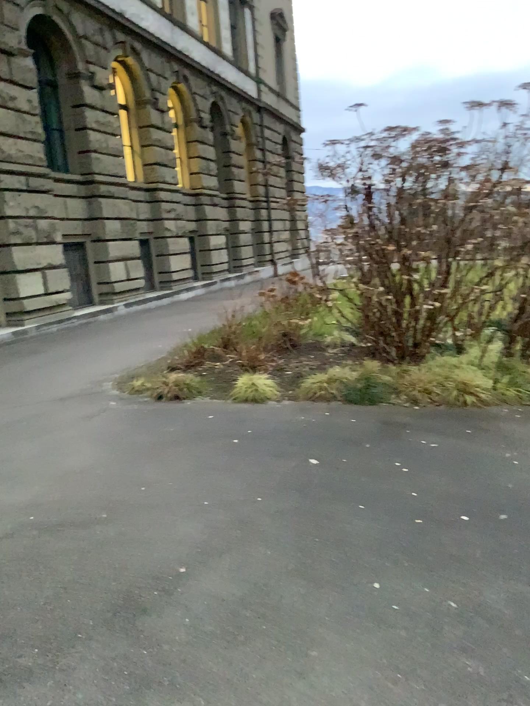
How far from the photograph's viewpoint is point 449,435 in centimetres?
435

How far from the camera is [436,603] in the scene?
2465 mm

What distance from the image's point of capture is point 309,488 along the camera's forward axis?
143 inches

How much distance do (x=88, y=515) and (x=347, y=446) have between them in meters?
1.85

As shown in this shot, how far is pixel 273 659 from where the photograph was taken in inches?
86.0

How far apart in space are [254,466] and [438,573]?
5.26ft

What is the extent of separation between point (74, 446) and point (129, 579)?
6.81 ft

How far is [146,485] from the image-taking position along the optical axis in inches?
150

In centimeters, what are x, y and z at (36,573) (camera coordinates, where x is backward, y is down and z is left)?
(-286, 111, 111)

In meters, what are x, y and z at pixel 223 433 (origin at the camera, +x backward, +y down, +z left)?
(-4.70, 0.70, 0.32)

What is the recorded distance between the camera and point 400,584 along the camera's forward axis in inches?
103

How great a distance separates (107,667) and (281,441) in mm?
2399

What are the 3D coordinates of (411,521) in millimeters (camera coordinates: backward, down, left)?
(-3160, 947, -793)

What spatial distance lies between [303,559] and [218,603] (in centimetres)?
50

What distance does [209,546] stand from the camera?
3.01 m

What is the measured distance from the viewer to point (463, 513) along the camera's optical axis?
322 centimetres

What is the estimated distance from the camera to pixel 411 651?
2197 mm
